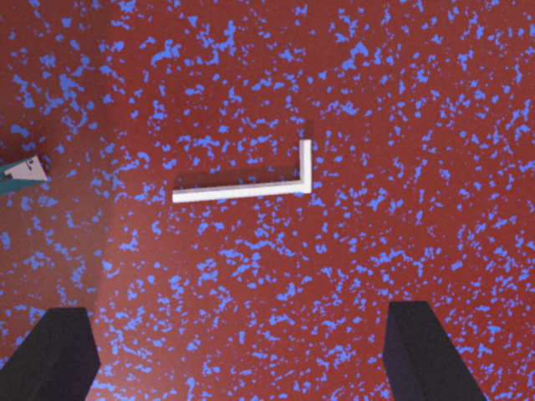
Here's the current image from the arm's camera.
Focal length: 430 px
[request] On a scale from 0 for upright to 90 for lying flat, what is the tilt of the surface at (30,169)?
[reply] 0 deg
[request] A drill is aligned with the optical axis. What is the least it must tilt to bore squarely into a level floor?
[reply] 19 deg
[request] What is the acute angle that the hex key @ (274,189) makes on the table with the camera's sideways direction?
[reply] 2 deg
